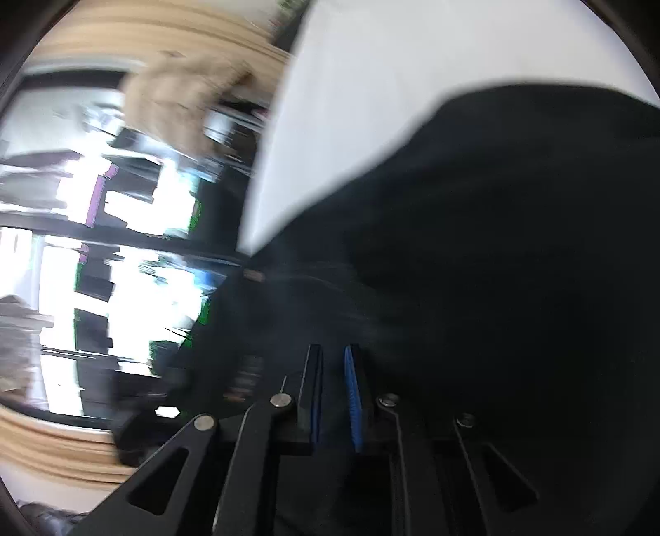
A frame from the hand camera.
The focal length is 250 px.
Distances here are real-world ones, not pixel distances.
Straight-line distance, the spot at column 459, row 262 to the spot at column 389, row 157: 7.7 centimetres.
Comparing the spot at column 223, row 259 with the spot at column 389, row 157, the object at greater depth is the spot at column 223, row 259.
The spot at column 296, row 452 has a depth from the camera of 6.5 centimetres.
Between the spot at column 465, row 188 and the spot at column 148, row 208, the one closer to the camera is the spot at column 465, row 188.
From where the picture was taken, the spot at column 459, row 262 is about 10.8 centimetres away.
The camera sees the spot at column 131, row 206 at a depth of 182.4 centimetres.
